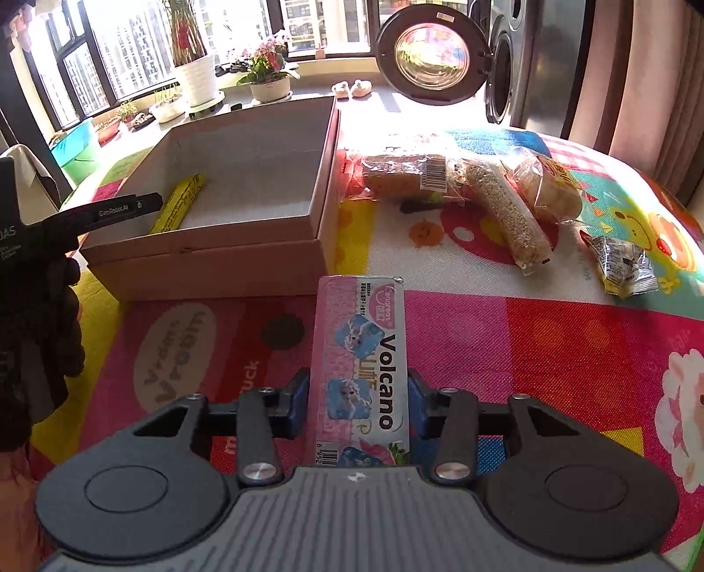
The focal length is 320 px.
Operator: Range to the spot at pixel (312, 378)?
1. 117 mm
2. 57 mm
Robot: 1. 117 mm
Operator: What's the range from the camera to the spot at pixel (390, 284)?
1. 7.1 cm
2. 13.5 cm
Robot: 2. 13.5 cm
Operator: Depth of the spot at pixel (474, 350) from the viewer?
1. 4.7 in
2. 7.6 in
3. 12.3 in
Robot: 2. 7.6 in
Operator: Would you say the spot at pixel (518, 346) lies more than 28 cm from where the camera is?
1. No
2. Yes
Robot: 1. No
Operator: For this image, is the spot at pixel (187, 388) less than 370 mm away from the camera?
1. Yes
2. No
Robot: 1. Yes
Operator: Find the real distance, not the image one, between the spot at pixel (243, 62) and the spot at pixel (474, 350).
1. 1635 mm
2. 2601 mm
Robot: 2. 2601 mm
